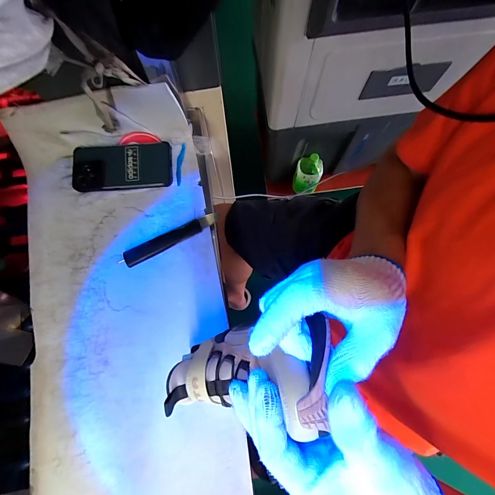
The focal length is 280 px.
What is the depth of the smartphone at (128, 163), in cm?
47.7
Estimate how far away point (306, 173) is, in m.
0.995
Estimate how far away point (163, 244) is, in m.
0.454
